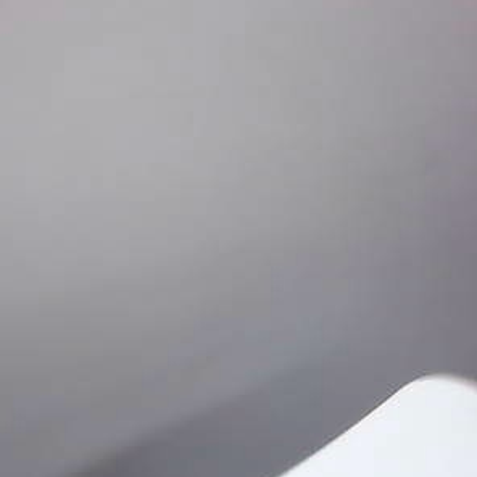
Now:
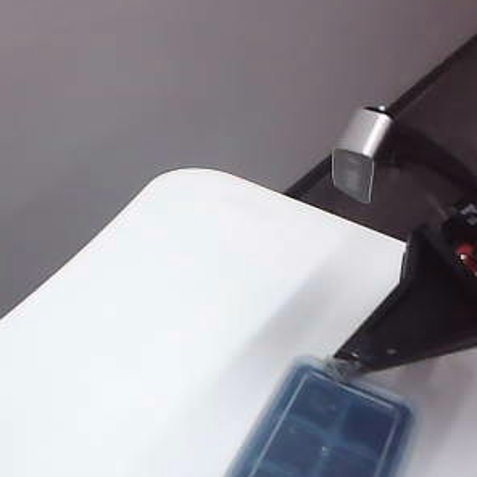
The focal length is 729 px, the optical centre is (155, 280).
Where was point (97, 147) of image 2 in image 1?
[368, 325]
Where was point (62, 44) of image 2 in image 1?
[350, 242]
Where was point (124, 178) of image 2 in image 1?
[390, 354]
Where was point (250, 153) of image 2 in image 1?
out of view
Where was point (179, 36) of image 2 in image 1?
[460, 235]
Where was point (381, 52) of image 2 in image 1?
out of view
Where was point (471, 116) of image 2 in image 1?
out of view
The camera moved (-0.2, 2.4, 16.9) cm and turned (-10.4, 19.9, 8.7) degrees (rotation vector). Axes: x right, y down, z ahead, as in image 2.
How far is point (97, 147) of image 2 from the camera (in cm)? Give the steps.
Same point in image 1: (368, 325)
Lens distortion: small
With the camera's turn undone = (368, 325) rotated by (10.4, -19.9, -8.7) degrees = (104, 179)
Disparity in y = 179 − 147 = 32 px
Pixels from centre = 179 − 280 = -101 px
Depth = (focal length × move down − pixels from centre × move ahead) ÷ disparity = (729 × 2.4 − (-101) × 16.9) ÷ 32 = (1749.6 − (-1706.9)) ÷ 32 = 3456.5 ÷ 32 = 108.0 cm
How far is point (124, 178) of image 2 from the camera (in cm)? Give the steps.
Same point in image 1: (390, 354)
Lens distortion: small
With the camera's turn undone = (390, 354) rotated by (10.4, -19.9, -8.7) degrees = (128, 204)
Disparity in y = 204 − 178 = 26 px
Pixels from centre = 204 − 280 = -76 px
Depth = (focal length × move down − pixels from centre × move ahead) ÷ disparity = (729 × 2.4 − (-76) × 16.9) ÷ 26 = (1749.6 − (-1284.4)) ÷ 26 = 3034 ÷ 26 = 116.7 cm
